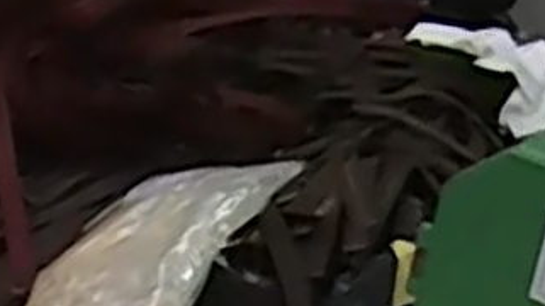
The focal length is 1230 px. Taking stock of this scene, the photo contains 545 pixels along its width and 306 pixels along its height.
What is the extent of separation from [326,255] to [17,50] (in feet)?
1.21

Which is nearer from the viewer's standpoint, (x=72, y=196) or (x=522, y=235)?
(x=522, y=235)

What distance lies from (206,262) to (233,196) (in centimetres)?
5.8

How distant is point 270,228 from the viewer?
0.77 meters

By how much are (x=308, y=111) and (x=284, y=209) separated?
0.635ft

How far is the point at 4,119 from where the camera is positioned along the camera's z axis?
0.97m

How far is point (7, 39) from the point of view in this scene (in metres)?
0.99

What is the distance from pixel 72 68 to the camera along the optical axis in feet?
3.34

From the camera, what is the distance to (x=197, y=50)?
1107 mm

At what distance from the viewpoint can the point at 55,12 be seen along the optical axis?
1.08m

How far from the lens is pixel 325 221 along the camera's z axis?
2.522ft

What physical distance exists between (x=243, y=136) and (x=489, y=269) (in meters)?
0.56

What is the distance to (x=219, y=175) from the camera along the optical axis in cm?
78.4

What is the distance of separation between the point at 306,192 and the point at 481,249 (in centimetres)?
41.8

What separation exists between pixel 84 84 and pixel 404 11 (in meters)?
0.40

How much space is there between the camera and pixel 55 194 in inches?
34.63

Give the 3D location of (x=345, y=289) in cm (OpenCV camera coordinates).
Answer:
(4.5, 8.4, 75.8)

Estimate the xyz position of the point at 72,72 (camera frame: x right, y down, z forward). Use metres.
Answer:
(-0.166, -0.067, 1.017)

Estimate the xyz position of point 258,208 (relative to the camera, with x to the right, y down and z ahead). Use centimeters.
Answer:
(-0.8, 3.4, 76.0)
